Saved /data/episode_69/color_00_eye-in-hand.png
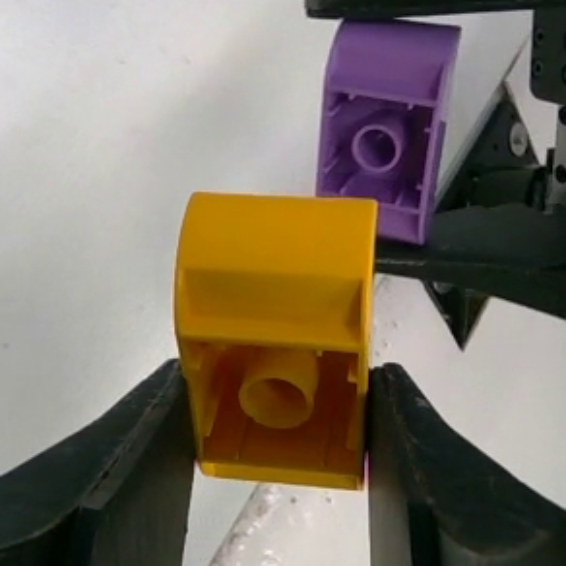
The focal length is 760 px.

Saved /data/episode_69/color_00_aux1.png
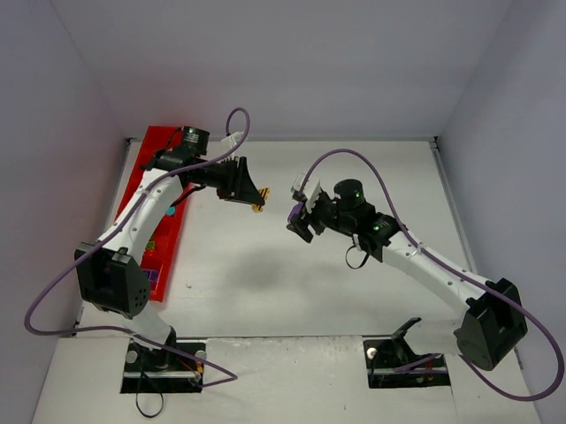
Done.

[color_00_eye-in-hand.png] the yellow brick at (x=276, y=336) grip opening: 1.2 inches.
